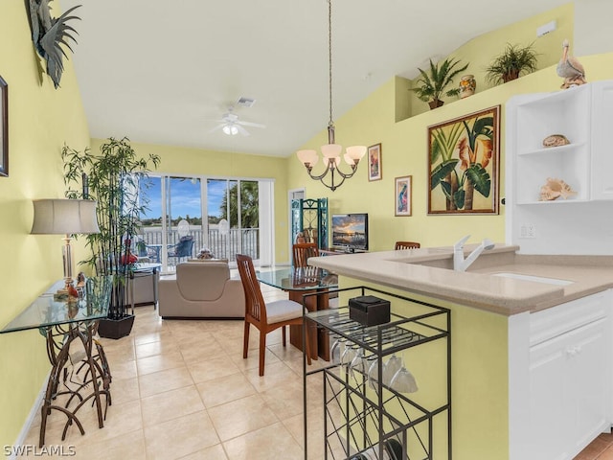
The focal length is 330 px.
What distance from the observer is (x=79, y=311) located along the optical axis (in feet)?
6.45

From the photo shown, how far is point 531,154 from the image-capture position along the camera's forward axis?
225 cm

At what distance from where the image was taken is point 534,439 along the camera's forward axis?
4.24 ft

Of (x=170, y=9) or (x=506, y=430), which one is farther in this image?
(x=170, y=9)

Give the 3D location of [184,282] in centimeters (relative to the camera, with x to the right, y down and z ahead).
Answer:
(-151, 64, 404)

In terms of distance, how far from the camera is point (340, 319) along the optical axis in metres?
1.35

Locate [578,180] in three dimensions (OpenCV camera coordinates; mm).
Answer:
(1746, -317, 2104)

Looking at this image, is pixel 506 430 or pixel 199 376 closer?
pixel 506 430

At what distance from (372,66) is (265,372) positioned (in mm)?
4174

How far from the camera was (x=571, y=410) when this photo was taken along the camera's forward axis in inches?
58.9

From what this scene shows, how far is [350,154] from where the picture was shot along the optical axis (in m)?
3.19

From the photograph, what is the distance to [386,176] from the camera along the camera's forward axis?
530 cm

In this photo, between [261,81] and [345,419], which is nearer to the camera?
[345,419]

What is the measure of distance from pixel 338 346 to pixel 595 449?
62.0 inches

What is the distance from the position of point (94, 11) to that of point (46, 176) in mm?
1847

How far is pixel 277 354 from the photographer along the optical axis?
3.14m

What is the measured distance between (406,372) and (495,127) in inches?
139

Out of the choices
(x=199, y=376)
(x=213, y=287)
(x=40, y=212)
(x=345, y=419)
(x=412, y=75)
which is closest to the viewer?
(x=345, y=419)

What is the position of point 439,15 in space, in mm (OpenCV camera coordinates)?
(1466, -2366, 3617)

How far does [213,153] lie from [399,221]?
14.5 ft

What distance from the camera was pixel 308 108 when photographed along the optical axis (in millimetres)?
5738

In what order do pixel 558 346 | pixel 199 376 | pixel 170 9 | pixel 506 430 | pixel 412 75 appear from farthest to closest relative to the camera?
pixel 412 75, pixel 170 9, pixel 199 376, pixel 558 346, pixel 506 430

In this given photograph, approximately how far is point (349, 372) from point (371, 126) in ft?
16.2
